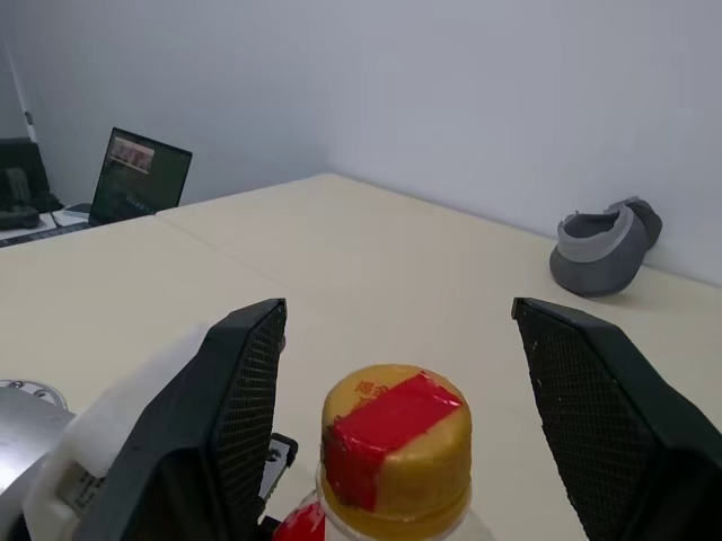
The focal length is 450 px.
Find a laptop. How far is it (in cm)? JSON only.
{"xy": [143, 171], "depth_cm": 87.5}
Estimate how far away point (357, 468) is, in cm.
7.7
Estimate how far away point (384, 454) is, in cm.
7.6
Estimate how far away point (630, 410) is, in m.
0.062
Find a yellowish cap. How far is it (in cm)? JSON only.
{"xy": [402, 489], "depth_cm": 7.6}
